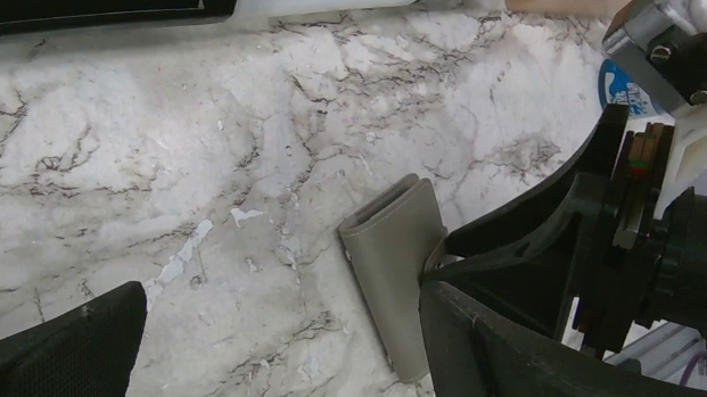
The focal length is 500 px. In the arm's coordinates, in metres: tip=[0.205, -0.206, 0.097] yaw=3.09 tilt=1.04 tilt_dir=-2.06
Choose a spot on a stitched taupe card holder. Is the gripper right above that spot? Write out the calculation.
Stitched taupe card holder: pixel (393, 232)
Going straight down, the gripper lands at: (169, 274)
Error right in the picture ≈ 0.126 m
Error up in the picture ≈ 0.021 m
Picture right, in the arm's axes = (cos(yaw), sin(yaw)) = (cos(3.09), sin(3.09)) = (-0.999, 0.052)
Picture up, in the arm's axes = (-sin(yaw), cos(yaw)) = (-0.052, -0.999)
Move = error right * picture right + error up * picture up = 0.126 * (-0.999, 0.052) + 0.021 * (-0.052, -0.999) = (-0.127, -0.014) m
New position = tip + move = (0.205, -0.206) + (-0.127, -0.014) = (0.078, -0.220) m
Length of the move = sqrt((-0.127)^2 + (-0.014)^2) = 0.128 m
Lined up (within 0.02 m)? 0.128 >= 0.02, so no
